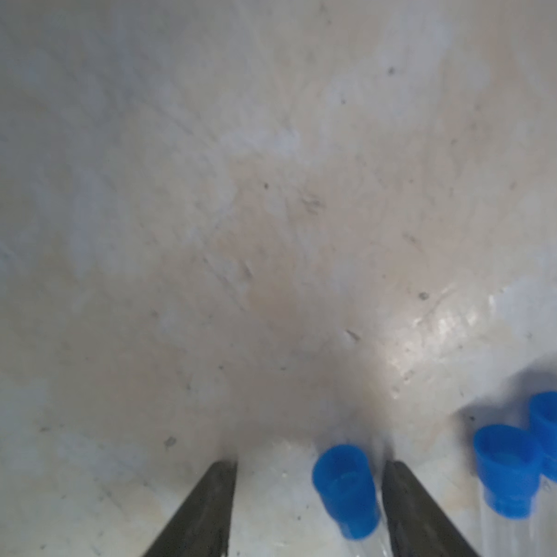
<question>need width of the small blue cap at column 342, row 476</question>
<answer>13 mm</answer>
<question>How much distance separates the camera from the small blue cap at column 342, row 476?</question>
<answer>81 mm</answer>
